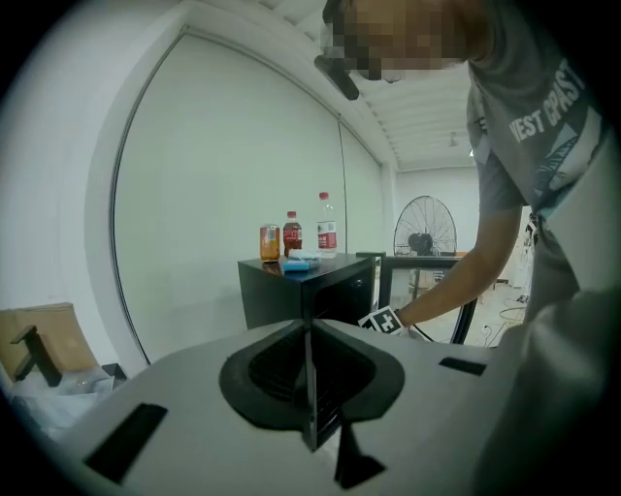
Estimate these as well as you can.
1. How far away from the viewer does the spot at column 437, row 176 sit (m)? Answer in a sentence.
The camera sees the spot at column 437, row 176 at a depth of 2.533 m.
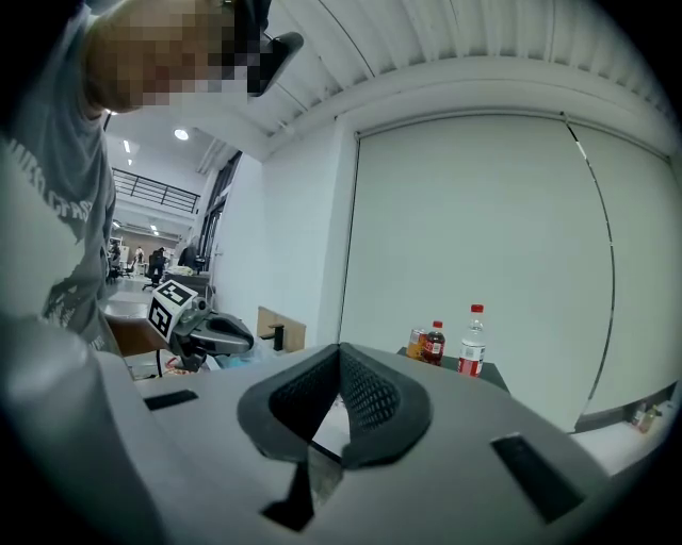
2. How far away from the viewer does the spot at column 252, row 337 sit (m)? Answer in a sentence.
The camera sees the spot at column 252, row 337 at a depth of 0.247 m.
